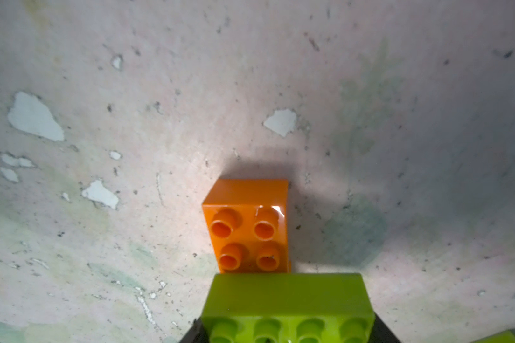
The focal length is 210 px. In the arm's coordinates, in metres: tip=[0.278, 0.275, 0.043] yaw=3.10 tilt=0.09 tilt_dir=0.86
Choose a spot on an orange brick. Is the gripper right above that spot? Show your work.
Orange brick: pixel (247, 224)
Where the gripper would land: (283, 319)
Offset right in the image ~ -0.014 m
Offset up in the image ~ 0.043 m
Image right, in the arm's axes = (cos(yaw), sin(yaw)) = (cos(3.10), sin(3.10)) = (-0.999, 0.042)
Image up, in the arm's axes = (-sin(yaw), cos(yaw)) = (-0.042, -0.999)
Move = offset right * image right + offset up * image up = -0.014 * (-0.999, 0.042) + 0.043 * (-0.042, -0.999) = (0.012, -0.044) m
New position = tip + move = (0.278, 0.275) + (0.012, -0.044) = (0.290, 0.231) m
Length of the move = sqrt(0.012**2 + (-0.044)**2) = 0.046 m
Lined up (within 0.02 m)? 0.046 >= 0.02, so no
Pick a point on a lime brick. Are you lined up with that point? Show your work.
Lime brick: pixel (288, 306)
Where the gripper would land: (283, 319)
Offset right in the image ~ 0.002 m
Offset up in the image ~ 0.022 m
Image right, in the arm's axes = (cos(yaw), sin(yaw)) = (cos(3.10), sin(3.10)) = (-0.999, 0.042)
Image up, in the arm's axes = (-sin(yaw), cos(yaw)) = (-0.042, -0.999)
Move = offset right * image right + offset up * image up = 0.002 * (-0.999, 0.042) + 0.022 * (-0.042, -0.999) = (-0.003, -0.022) m
New position = tip + move = (0.278, 0.275) + (-0.003, -0.022) = (0.275, 0.253) m
Length of the move = sqrt((-0.003)**2 + (-0.022)**2) = 0.022 m
Lined up (within 0.02 m)? 0.022 >= 0.02, so no
